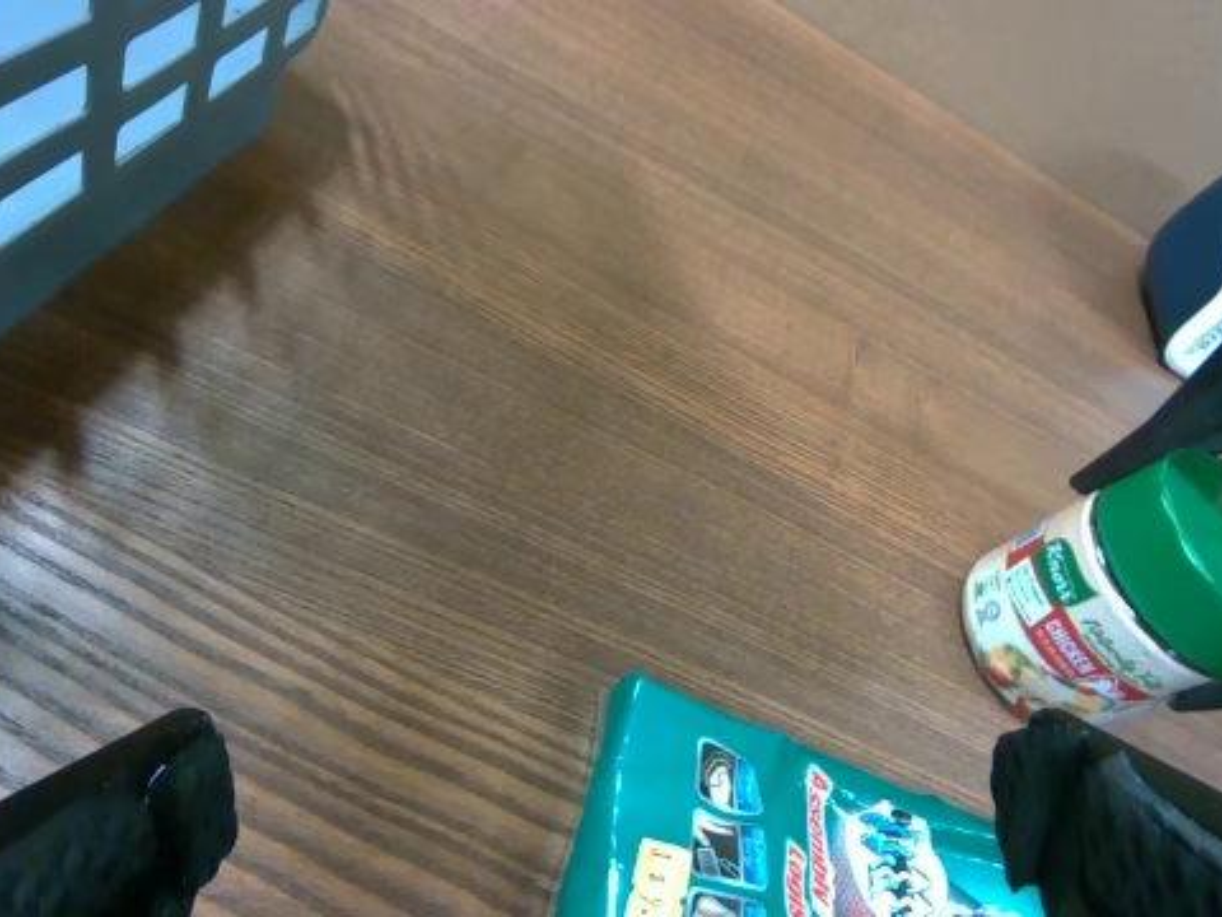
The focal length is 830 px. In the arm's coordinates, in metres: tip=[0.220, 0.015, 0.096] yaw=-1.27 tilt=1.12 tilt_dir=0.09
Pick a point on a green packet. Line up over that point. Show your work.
Green packet: pixel (739, 826)
Where the gripper would land: (414, 887)
Gap right in the image ~ 0.071 m
Gap up in the image ~ 0.015 m
Image right, in the arm's axes = (cos(yaw), sin(yaw)) = (cos(-1.27), sin(-1.27)) = (0.296, -0.955)
Image up, in the arm's axes = (-sin(yaw), cos(yaw)) = (0.955, 0.296)
Move = gap right * image right + gap up * image up = 0.071 * (0.296, -0.955) + 0.015 * (0.955, 0.296) = (0.035, -0.063) m
Target = tip + move = (0.220, 0.015) + (0.035, -0.063) = (0.255, -0.048) m
Length of the move = sqrt(0.035**2 + (-0.063)**2) = 0.072 m
Lined up to begin with (within 0.02 m)? 0.072 >= 0.02, so no
